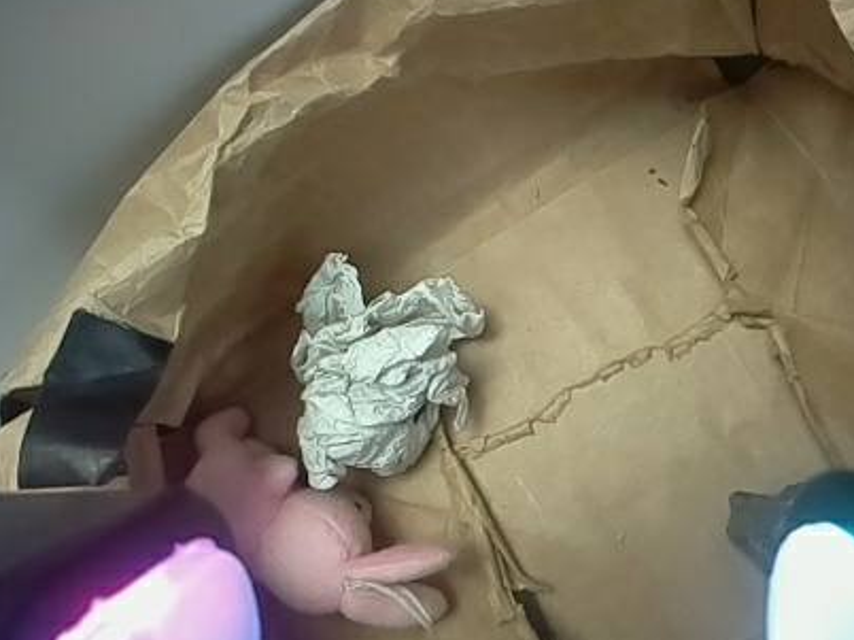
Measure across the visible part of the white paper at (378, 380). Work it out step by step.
True size ≈ 5.6 cm
Endpoints: (291, 365), (467, 396)
Size in pixels = √((467 - 291)² + (396 - 365)²) = 179 px
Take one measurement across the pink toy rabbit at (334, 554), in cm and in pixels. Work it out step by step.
True size ≈ 9.1 cm
Endpoints: (195, 461), (435, 622)
Size in pixels = √((435 - 195)² + (622 - 461)²) = 289 px
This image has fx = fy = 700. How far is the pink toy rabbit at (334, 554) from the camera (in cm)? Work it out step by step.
Distance = focal length · true size / size in pixels = 700 · 9.1 / 289 = 22.0 cm
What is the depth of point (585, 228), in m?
0.246
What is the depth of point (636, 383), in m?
0.231
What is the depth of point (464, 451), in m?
0.234
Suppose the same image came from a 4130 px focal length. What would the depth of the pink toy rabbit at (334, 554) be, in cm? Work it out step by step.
Distance = focal length · true size / size in pixels = 4130 · 9.1 / 289 = 130.0 cm
